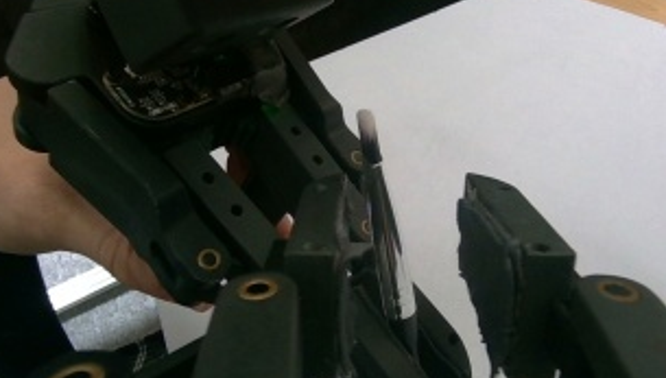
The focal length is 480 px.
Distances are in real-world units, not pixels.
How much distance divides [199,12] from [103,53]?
0.03m

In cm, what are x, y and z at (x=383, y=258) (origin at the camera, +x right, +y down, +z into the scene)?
(1.3, 1.8, 12.0)

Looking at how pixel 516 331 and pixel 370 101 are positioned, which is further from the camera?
pixel 370 101

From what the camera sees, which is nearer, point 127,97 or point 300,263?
point 300,263

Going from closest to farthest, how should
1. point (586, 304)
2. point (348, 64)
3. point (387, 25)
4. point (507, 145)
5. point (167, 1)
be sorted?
point (586, 304) → point (167, 1) → point (507, 145) → point (348, 64) → point (387, 25)

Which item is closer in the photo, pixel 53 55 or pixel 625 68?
pixel 53 55

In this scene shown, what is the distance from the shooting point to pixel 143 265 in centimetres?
13.2

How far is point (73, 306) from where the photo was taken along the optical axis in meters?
1.29

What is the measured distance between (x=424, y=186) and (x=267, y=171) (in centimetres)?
21.1

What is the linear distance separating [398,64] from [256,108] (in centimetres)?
35.9

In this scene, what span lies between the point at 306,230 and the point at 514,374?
0.143ft

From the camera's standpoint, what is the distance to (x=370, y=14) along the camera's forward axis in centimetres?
132.8

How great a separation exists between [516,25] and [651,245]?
300mm

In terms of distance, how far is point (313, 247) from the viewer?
7.5 centimetres

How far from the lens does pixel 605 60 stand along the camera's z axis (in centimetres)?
40.6

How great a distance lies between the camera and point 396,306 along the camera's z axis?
0.377ft

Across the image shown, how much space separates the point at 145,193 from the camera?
0.10 meters

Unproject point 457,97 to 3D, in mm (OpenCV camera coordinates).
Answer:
(109, -80, 411)

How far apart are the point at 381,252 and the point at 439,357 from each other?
0.03m

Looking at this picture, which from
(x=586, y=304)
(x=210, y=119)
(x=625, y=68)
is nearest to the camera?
(x=586, y=304)

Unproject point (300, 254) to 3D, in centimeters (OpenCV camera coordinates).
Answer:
(-0.5, 1.0, 7.4)

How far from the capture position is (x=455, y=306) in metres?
0.26

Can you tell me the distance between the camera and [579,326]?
65 millimetres
